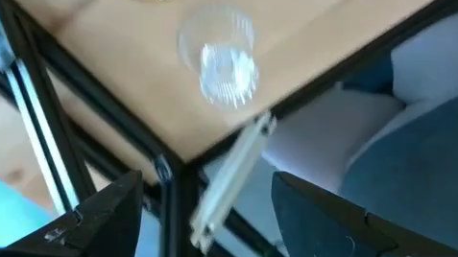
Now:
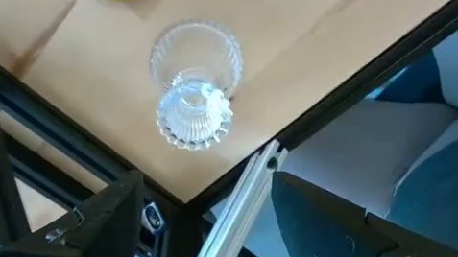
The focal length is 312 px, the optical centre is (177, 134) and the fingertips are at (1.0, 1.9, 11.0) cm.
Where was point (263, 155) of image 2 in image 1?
[257, 125]
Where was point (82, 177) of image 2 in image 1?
[100, 134]
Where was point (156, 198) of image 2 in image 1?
[165, 153]
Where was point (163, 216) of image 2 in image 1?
[171, 168]
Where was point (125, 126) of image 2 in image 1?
[145, 90]
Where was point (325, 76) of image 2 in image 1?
[315, 61]
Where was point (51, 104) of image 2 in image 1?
[83, 63]
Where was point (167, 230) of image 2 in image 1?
[174, 181]
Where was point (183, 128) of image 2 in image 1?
[220, 89]
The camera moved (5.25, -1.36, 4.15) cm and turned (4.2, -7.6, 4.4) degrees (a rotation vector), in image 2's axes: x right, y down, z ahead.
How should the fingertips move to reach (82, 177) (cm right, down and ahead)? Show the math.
Match in image 1: (100, 134)
Lens distortion: small
Corrected for the turn = (100, 134) rotated by (-4.2, 7.6, -4.4) degrees = (144, 161)
Shift in x = 144 - 82 = 62 px
Pixels from centre = 144 - 177 = -33 px
Depth = (focal length * move right - pixels from centre * move ahead) / shift = (312 * 5.25 - (-33) * 4.15) / 62 = (1638 - (-136.95)) / 62 = 1774.95 / 62 = 28.6 cm
Right of the camera = (x - centre x) * depth / focal length = (82 - 177) * 28.6 / 312 = -8.7 cm
Down from the camera = (y - centre y) * depth / focal length = (177 - 134) * 28.6 / 312 = 3.9 cm
From the fingertips = (right, down, depth) - fingertips = (-8.7, 3.9, 28.6) - (1.0, 1.9, 11.0) = (-9.7, 2.0, 17.6) cm
Would closing now pinch that exact spot? no
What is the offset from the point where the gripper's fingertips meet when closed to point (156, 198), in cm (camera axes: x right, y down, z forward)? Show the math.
Match in image 1: (165, 153)
Lens distortion: small
Corrected for the turn = (165, 153) rotated by (-4.2, 7.6, -4.4) degrees = (209, 176)
Shift in x = 209 - 156 = 53 px
Pixels from centre = 209 - 177 = 32 px
Depth = (focal length * move right - pixels from centre * move ahead) / shift = (312 * 5.25 - 32 * 4.15) / 53 = (1638 - 132.8) / 53 = 1505.2 / 53 = 28.4 cm
Right of the camera = (x - centre x) * depth / focal length = (156 - 177) * 28.4 / 312 = -1.9 cm
Down from the camera = (y - centre y) * depth / focal length = (198 - 134) * 28.4 / 312 = 5.8 cm
From the fingertips = (right, down, depth) - fingertips = (-1.9, 5.8, 28.4) - (1.0, 1.9, 11.0) = (-2.9, 3.9, 17.4) cm
Would closing now pinch that exact spot? no
